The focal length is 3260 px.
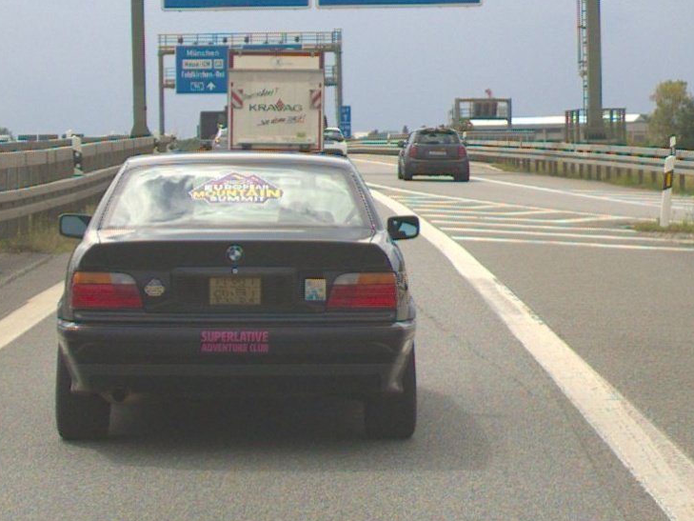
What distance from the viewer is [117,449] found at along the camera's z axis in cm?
1409

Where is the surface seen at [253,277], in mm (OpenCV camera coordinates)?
(-390, 71, 13703)

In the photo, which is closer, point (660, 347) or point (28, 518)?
point (28, 518)

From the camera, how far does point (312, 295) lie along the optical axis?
13699 millimetres

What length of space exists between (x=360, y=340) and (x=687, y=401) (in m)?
4.03

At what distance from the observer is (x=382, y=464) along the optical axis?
46.9 ft

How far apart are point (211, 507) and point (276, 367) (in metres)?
1.07

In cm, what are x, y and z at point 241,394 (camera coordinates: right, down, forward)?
(-44, 56, 1367)

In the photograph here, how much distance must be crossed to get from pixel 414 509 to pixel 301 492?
2.32 ft

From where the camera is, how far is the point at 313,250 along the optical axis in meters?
13.8

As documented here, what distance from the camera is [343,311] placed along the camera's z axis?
45.1 feet

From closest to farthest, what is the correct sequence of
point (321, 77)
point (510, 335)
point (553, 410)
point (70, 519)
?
point (70, 519) < point (553, 410) < point (510, 335) < point (321, 77)

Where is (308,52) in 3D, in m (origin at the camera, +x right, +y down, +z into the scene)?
(-0.85, -4.65, 73.53)

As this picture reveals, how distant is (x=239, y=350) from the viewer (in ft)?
44.5

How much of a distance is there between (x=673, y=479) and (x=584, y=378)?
5.21 meters

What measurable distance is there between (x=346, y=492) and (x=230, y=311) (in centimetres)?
100

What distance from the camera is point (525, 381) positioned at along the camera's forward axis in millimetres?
18647

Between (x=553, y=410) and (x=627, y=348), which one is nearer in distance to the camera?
(x=553, y=410)

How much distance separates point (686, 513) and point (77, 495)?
2.46 metres

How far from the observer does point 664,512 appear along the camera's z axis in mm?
12577

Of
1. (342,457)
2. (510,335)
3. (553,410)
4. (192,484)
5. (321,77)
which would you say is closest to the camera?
(192,484)

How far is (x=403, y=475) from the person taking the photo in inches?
545
